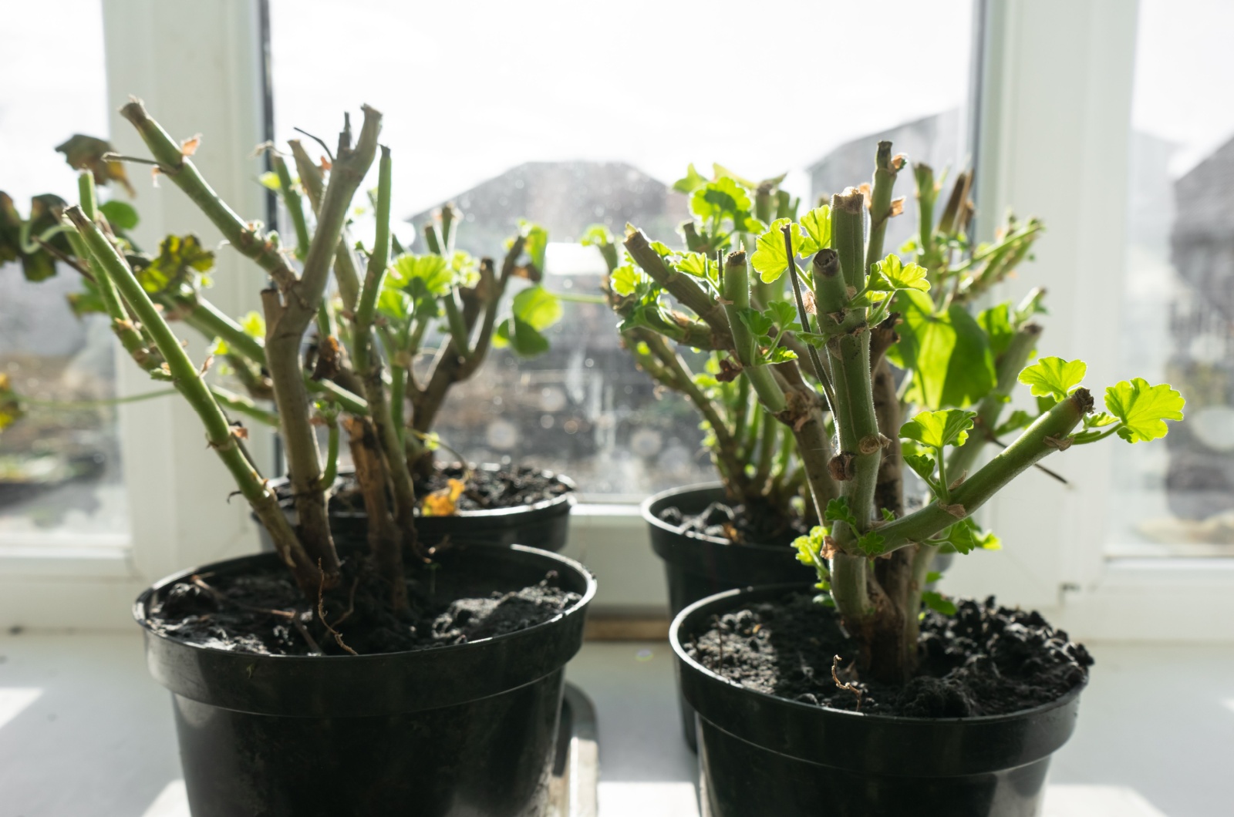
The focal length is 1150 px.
Looking at this photo, what's the depth of the black plastic plant pot @ (464, 525)?
557 millimeters
Looking at this photo, what's the depth of the thick green stem @ (295, 326)?
434 millimeters
Of the spot at pixel (562, 344) and the plant branching stem @ (199, 400), which lies nearer to the camera?
The plant branching stem @ (199, 400)
Tell me how far into the scene the spot at pixel (487, 694) sits, measured from the camera.
408 millimeters
